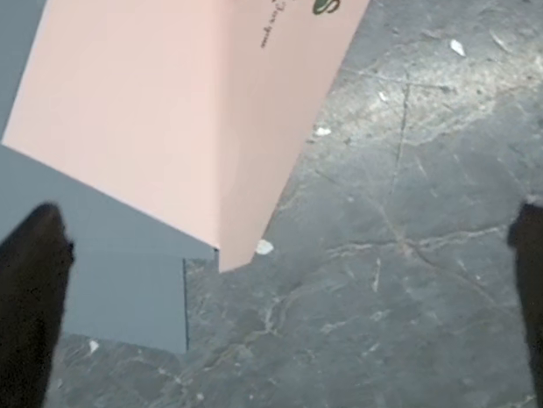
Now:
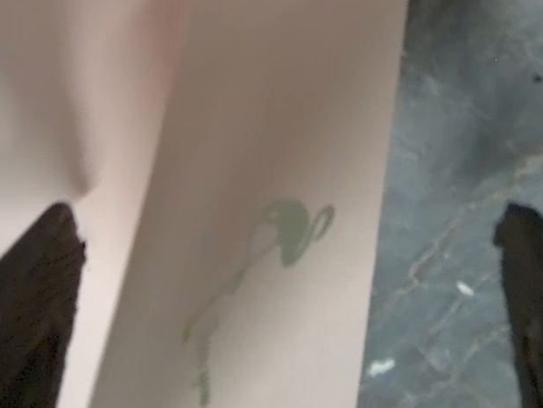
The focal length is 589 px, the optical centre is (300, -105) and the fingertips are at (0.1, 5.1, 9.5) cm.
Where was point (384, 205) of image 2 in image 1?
[360, 28]
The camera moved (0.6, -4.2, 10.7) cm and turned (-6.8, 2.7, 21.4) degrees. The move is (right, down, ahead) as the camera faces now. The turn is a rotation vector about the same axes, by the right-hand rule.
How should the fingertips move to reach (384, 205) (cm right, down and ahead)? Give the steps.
Same point in image 1: (360, 28)
Lens distortion: small
Corrected for the turn = (360, 28) rotated by (6.8, -2.7, -21.4) degrees = (363, -68)
Disparity in y = -68 - 205 = -273 px
Pixels from centre = -68 - (-105) = 37 px
Depth = (focal length × move down - pixels from centre × move ahead) / disparity = (589 × (-4.2) - 37 × 10.7) / (-273) = (-2473.8 - 395.9) / (-273) = -2869.7 / (-273) = 10.5 cm
Right of the camera ≈ 1.5 cm
Down from the camera ≈ 5.2 cm
Offset = (right, down, depth) - fingertips = (1.5, 5.2, 10.5) - (0.1, 5.1, 9.5) = (1.4, 0.1, 1.0) cm
If I closed now, would that point be between the fingertips? maybe
